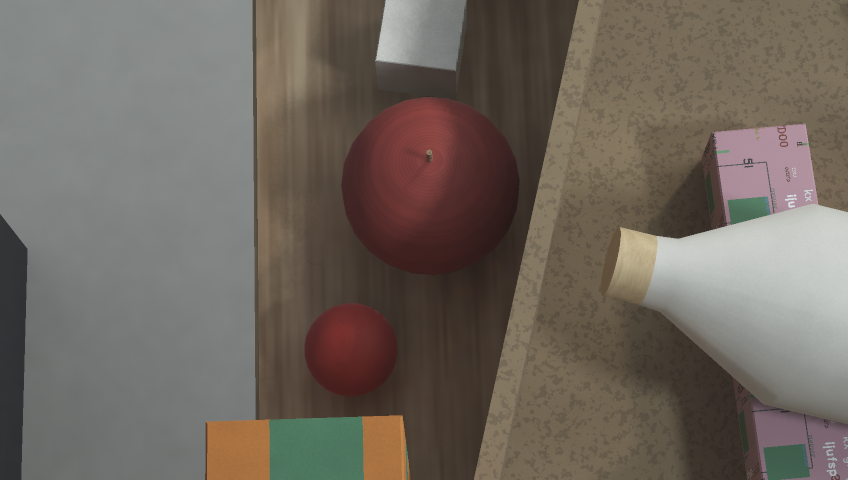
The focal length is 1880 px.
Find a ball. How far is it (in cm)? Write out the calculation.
Pixel: (350, 349)
Edges: (304, 349), (396, 349)
Size in the image = 396 - 304 = 92 px
Actual size: about 4.2 cm
Distance = focal length * actual size / size in the image = 1880 * 4.2 / 92 = 85.8 cm
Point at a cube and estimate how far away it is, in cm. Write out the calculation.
Pixel: (421, 46)
Edges: (379, 39), (462, 50)
Size in the image = sqrt((462 - 379)^2 + (50 - 39)^2) = 84 px
Actual size: about 4.0 cm
Distance = focal length * actual size / size in the image = 1880 * 4.0 / 84 = 89.5 cm
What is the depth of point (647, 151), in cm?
90.5
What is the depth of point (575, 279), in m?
0.89
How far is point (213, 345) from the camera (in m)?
1.83
